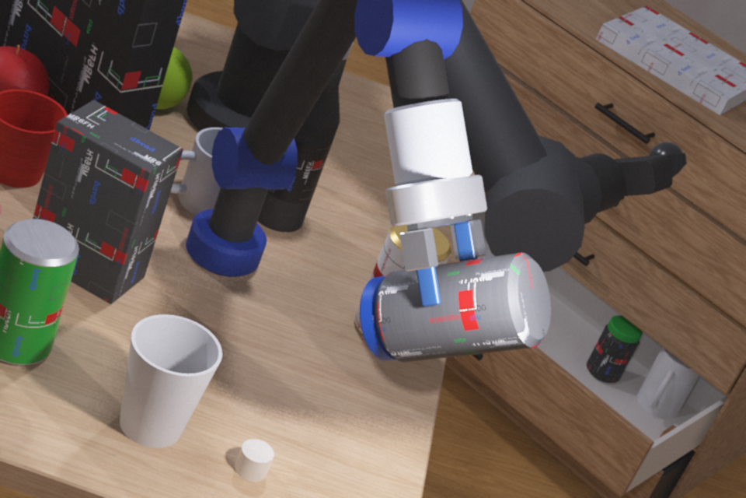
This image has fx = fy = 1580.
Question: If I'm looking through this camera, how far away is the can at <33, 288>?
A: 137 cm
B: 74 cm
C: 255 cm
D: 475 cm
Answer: A

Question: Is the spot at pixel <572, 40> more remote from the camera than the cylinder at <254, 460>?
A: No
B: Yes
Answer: B

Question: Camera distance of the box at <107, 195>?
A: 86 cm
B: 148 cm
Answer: B

